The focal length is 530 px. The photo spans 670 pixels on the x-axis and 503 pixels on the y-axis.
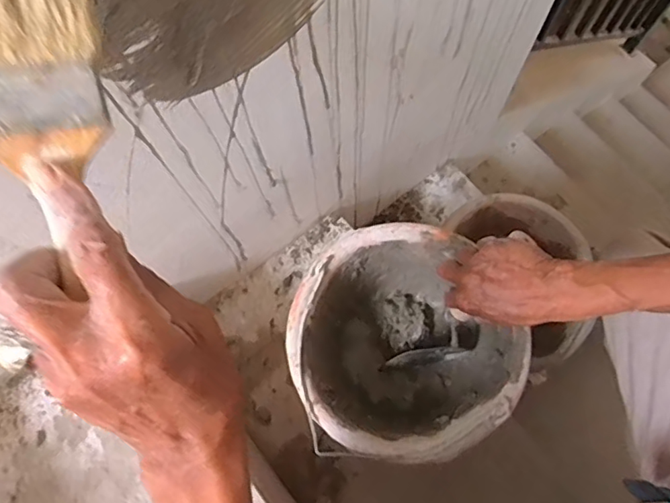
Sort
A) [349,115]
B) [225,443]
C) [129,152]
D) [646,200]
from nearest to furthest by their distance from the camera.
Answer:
[225,443], [129,152], [349,115], [646,200]

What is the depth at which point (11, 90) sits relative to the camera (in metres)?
0.237

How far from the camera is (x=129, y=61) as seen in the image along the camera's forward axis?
1.115 feet

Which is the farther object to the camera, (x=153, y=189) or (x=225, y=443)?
(x=153, y=189)

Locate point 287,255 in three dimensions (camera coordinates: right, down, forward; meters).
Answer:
(-0.066, 0.006, 0.754)

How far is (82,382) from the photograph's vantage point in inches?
9.15

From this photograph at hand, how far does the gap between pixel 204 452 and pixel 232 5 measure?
0.272 metres

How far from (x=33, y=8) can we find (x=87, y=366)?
15.3cm

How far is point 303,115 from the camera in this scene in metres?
0.522

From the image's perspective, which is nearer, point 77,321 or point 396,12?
point 77,321

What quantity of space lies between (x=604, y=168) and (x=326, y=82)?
3.672 feet

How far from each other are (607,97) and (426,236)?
1.200 m

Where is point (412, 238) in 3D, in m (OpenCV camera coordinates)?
(0.087, -0.015, 0.599)

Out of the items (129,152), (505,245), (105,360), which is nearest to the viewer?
(105,360)

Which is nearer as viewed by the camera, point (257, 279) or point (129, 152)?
point (129, 152)

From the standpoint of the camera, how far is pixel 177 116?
0.410 metres

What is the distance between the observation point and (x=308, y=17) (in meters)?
0.413

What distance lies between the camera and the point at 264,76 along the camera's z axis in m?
0.435

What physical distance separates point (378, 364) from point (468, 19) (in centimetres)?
42.9

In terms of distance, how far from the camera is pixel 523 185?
113.8 cm

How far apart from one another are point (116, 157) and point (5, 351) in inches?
7.80

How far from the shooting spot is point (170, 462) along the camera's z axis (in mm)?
275

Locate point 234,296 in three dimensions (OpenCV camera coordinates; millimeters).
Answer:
(-137, 62, 741)
